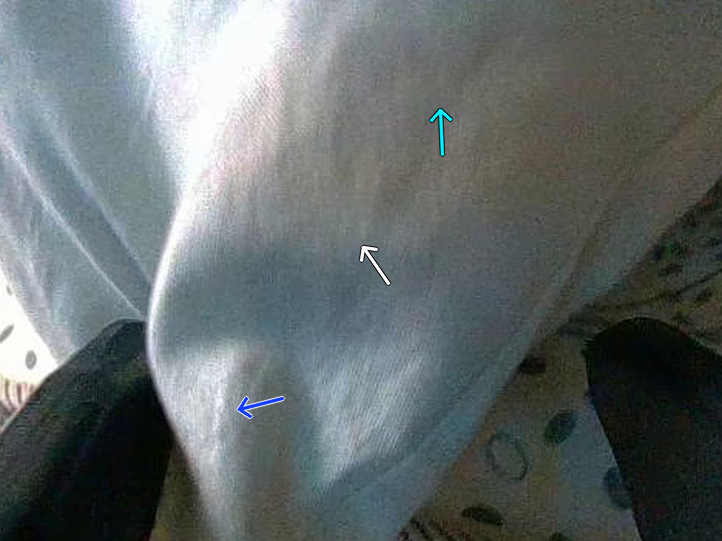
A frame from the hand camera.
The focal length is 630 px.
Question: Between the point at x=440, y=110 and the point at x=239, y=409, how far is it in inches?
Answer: 1.5 inches.

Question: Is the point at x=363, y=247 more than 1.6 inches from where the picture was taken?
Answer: Yes.

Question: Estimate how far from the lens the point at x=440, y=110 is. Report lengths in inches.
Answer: 2.5 inches.

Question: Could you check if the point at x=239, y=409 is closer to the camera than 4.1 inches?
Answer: Yes.

